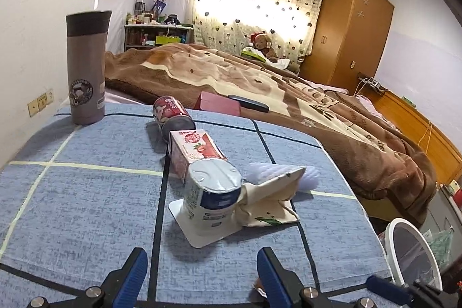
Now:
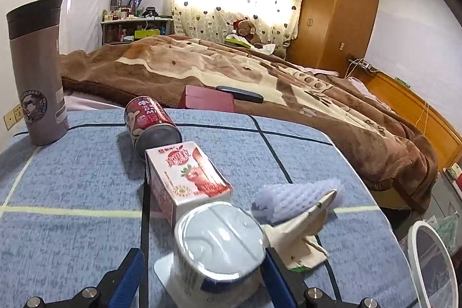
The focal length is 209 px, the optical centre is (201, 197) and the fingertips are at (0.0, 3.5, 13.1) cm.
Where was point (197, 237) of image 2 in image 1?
[201, 171]
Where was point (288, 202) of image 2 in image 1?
[267, 173]
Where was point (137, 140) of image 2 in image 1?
[163, 126]
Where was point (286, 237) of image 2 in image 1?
[259, 190]
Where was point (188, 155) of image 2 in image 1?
[199, 137]
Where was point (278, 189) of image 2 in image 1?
[261, 164]
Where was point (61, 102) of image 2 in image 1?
[103, 93]
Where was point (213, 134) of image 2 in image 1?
[220, 130]
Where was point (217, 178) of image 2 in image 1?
[218, 153]
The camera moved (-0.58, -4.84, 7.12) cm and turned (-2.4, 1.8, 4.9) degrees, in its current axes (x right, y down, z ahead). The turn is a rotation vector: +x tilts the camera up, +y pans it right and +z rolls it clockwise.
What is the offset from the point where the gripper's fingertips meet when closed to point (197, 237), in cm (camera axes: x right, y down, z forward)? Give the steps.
Match in image 1: (201, 171)
Lens distortion: small
Corrected for the turn = (201, 171) rotated by (2.4, -1.8, -4.9) degrees = (192, 162)
Shift in y = 162 − 237 = -75 px
Pixels from centre = 162 − 197 = -35 px
Depth = (focal length × move down − pixels from centre × move ahead) ÷ shift = (209 × (-4.84) − (-35) × 7.12) ÷ (-75) = (-1011.56 − (-249.2)) ÷ (-75) = -762.36 ÷ (-75) = 10.2 cm
Right of the camera = (x − centre x) × depth ÷ focal length = (197 − 201) × 10.2 ÷ 209 = -0.2 cm
Down from the camera = (y − centre y) × depth ÷ focal length = (237 − 197) × 10.2 ÷ 209 = 2.0 cm
From the fingertips = (right, down, depth) − fingertips = (-0.2, 2.0, 10.2) − (0.0, 3.5, 13.1) = (-0.2, -1.5, -2.9) cm
Between the fingers? no
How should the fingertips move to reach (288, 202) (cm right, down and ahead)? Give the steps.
Match in image 1: (267, 173)
Lens distortion: small
Corrected for the turn = (267, 173) rotated by (2.4, -1.8, -4.9) degrees = (258, 159)
Shift in y = 159 − 202 = -43 px
Pixels from centre = 159 − 197 = -38 px
Depth = (focal length × move down − pixels from centre × move ahead) ÷ shift = (209 × (-4.84) − (-38) × 7.12) ÷ (-43) = (-1011.56 − (-270.56)) ÷ (-43) = -741 ÷ (-43) = 17.2 cm
Right of the camera ≈ 7.6 cm
Down from the camera ≈ 0.4 cm
From the fingertips = (right, down, depth) − fingertips = (7.6, 0.4, 17.2) − (0.0, 3.5, 13.1) = (7.6, -3.1, 4.1) cm
Between the fingers? no
